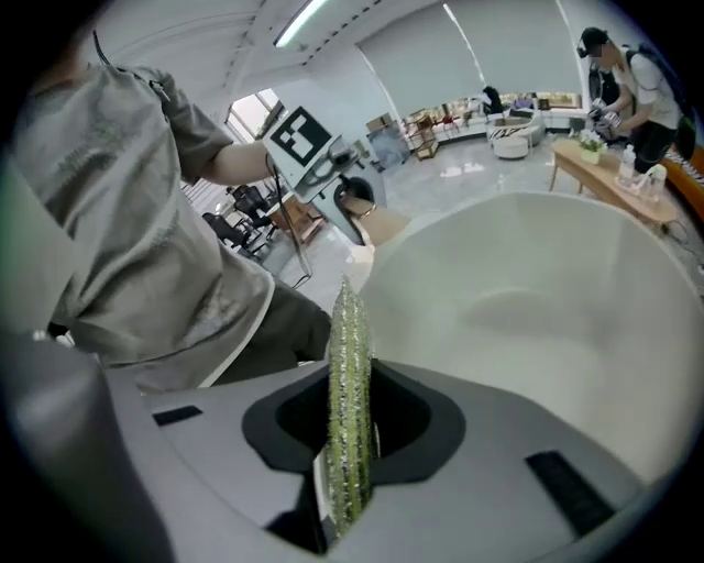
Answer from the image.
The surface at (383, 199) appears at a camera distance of 23 cm.
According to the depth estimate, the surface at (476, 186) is 146 cm from the camera.
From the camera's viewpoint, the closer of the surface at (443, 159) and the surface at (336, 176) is the surface at (336, 176).
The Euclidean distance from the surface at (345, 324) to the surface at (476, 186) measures 219 cm.
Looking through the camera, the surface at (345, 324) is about 9 cm away.
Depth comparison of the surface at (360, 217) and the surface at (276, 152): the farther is the surface at (360, 217).
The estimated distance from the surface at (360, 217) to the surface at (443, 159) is 308 cm.
